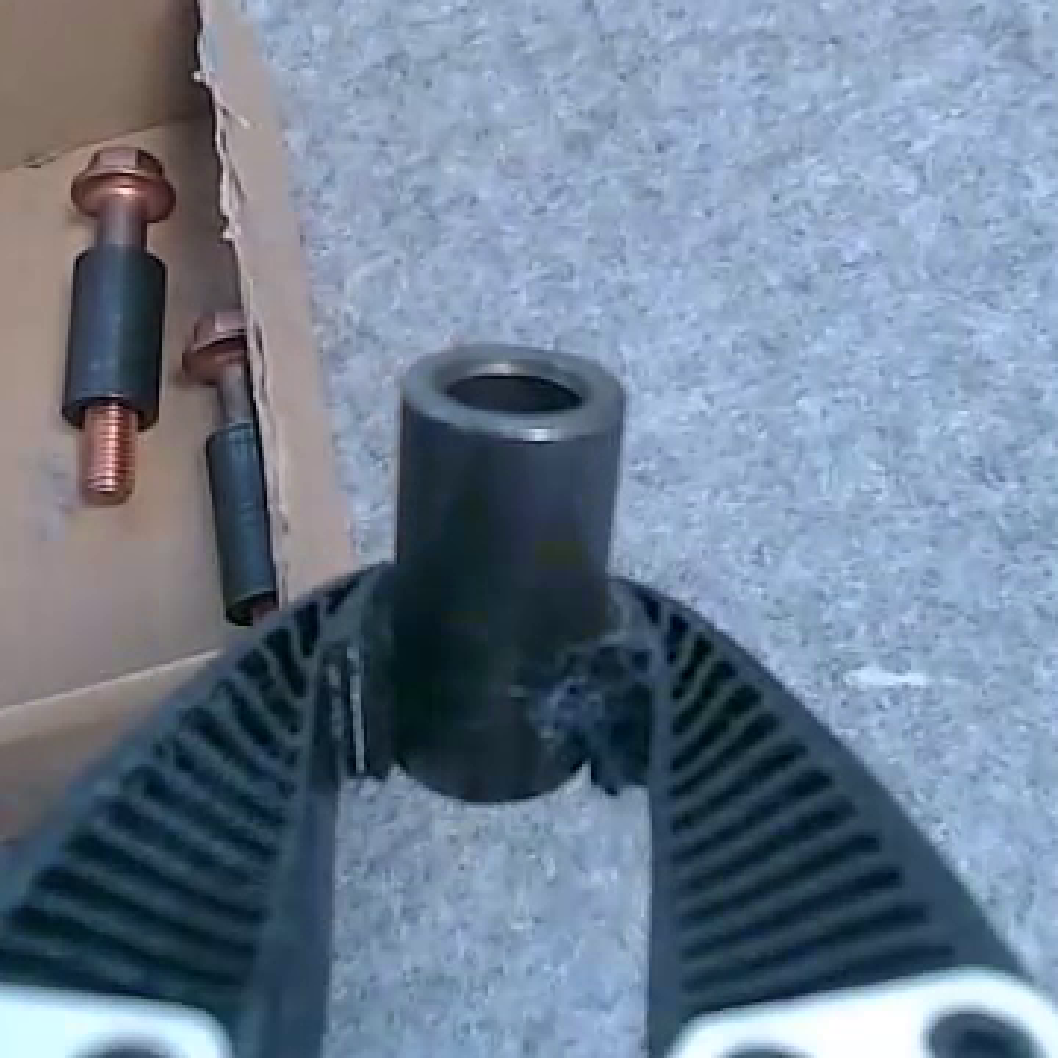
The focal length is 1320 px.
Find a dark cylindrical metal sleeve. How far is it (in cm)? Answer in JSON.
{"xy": [113, 345], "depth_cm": 25.5}
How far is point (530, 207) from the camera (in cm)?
27.5
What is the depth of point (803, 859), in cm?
8.9
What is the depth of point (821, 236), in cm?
25.9
